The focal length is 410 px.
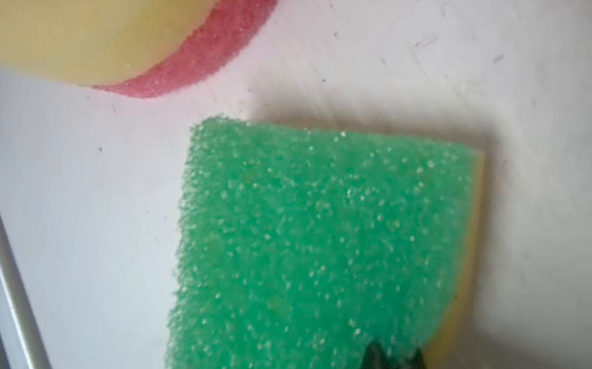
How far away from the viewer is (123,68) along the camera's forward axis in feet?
0.383

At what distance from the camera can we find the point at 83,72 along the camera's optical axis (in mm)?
117

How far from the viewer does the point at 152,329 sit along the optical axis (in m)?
0.145

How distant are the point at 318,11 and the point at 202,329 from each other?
0.084 meters

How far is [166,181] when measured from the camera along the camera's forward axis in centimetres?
14.2

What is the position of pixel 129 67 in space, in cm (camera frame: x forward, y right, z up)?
(11.7, -4.1, 2.9)

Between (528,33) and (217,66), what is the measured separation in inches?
3.50

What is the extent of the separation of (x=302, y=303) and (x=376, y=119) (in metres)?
0.047

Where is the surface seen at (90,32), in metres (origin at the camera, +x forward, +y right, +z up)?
(0.108, -0.047, 0.034)

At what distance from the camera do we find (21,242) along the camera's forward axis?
17.1 cm

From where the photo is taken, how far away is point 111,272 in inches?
5.99

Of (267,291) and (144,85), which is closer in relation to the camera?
(267,291)

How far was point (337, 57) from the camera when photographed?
114 mm

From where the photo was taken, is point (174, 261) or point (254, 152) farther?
point (174, 261)

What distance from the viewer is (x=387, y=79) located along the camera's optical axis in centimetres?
10.7

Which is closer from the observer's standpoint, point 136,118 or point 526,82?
point 526,82

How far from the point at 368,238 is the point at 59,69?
0.087 meters
